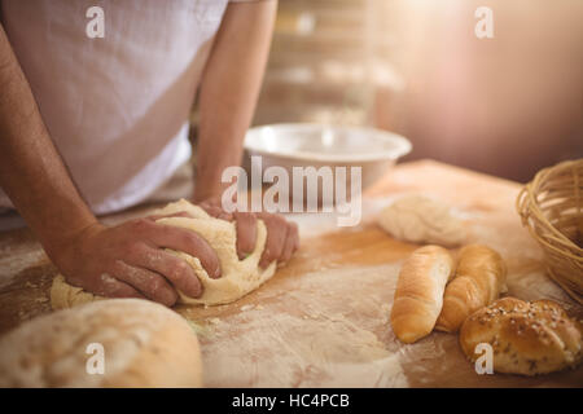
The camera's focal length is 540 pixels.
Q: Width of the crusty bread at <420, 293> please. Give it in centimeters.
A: 5.5 centimeters
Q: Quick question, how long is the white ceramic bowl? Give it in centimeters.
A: 31.5 centimeters
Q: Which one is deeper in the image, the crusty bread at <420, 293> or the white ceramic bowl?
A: the white ceramic bowl
